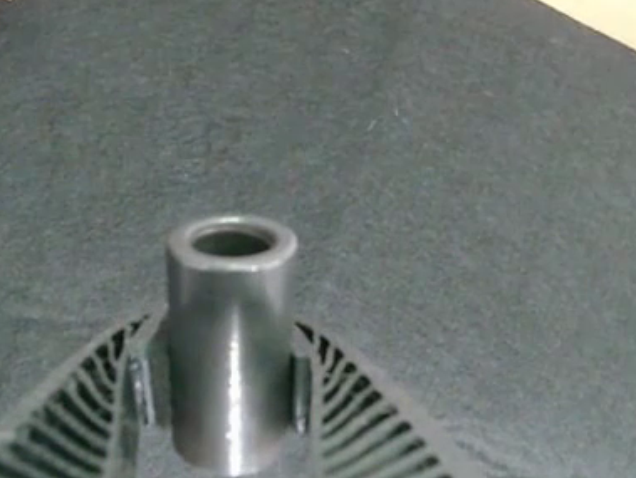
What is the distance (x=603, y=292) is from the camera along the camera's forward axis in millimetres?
343

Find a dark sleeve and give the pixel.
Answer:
(232, 262)

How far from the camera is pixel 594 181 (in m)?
0.342

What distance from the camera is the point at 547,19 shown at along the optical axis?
336 mm

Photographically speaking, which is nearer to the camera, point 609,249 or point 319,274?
point 319,274

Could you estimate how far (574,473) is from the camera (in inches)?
13.28

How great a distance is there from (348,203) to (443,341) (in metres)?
0.070

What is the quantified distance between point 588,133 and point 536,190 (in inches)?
1.44

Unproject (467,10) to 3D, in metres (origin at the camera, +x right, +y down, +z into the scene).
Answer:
(0.063, -0.097, 0.324)

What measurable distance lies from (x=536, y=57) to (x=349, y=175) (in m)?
0.101

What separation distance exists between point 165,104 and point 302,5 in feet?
0.227

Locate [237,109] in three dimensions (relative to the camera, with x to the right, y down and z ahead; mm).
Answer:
(-31, -50, 293)

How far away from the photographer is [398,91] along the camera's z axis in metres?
0.314

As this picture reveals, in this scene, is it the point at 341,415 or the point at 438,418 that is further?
the point at 438,418

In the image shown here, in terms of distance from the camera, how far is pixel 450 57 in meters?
0.321

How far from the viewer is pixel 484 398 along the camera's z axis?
1.063 ft

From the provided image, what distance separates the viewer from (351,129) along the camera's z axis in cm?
30.7

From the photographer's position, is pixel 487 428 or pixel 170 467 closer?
pixel 170 467
